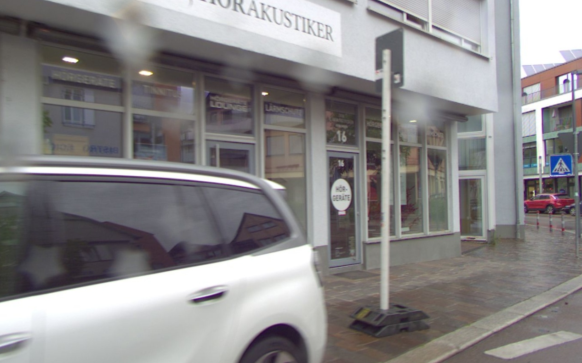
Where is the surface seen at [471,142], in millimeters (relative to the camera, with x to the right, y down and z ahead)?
(6826, -1441, 18466)

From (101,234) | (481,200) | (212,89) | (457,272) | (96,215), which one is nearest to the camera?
(96,215)

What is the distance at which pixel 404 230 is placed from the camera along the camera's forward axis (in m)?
10.5

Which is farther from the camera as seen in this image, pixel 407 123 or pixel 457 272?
pixel 407 123

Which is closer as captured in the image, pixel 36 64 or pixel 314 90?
pixel 36 64

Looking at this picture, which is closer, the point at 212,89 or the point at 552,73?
the point at 212,89

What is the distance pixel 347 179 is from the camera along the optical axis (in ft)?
29.9

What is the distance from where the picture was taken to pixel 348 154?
9130 millimetres

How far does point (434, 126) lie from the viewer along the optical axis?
12.3 meters

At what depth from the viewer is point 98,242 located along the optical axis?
3.45 meters

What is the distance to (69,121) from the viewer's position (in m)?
9.30

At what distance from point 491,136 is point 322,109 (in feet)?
30.3

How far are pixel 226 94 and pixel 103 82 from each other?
2.99 m

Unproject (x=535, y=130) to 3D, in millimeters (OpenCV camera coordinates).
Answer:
(22672, -4599, 45953)

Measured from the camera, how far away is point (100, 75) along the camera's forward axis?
18.7ft

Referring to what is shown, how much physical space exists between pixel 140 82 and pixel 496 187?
14.1 meters

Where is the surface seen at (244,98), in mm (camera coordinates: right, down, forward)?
(-905, -1525, 8676)

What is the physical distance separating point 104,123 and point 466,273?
317 inches

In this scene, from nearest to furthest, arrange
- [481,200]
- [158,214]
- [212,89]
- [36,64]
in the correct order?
[158,214], [36,64], [212,89], [481,200]

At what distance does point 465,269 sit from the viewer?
9622mm

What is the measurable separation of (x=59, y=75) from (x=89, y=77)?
14.1 inches

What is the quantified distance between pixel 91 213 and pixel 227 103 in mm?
5209

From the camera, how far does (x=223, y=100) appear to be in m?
7.05
